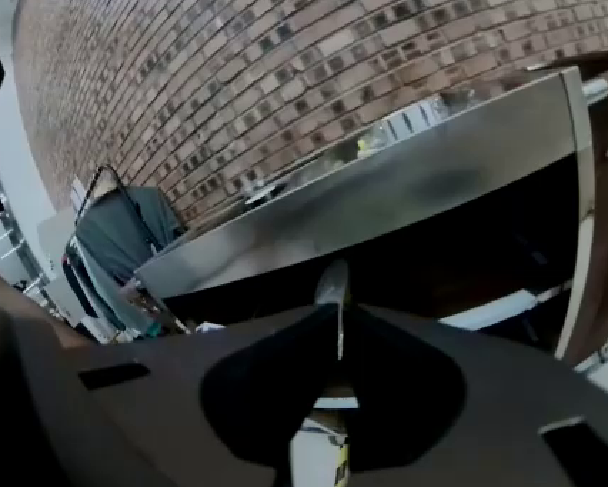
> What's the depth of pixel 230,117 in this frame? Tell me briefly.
Pixel 230,117 lies at roughly 0.674 m from the camera.
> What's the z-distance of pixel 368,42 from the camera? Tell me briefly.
Pixel 368,42 lies at roughly 0.415 m from the camera.
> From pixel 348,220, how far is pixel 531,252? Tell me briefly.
The segment joining pixel 348,220 and pixel 531,252 has a length of 0.369 m.
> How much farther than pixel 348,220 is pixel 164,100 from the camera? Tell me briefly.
Along the optical axis, pixel 164,100 is offset behind pixel 348,220 by 0.505 m.
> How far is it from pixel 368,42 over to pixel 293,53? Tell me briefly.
distance from pixel 368,42 to pixel 293,53 is roughly 0.233 m
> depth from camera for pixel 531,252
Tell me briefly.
Pixel 531,252 appears at a camera distance of 0.267 m.
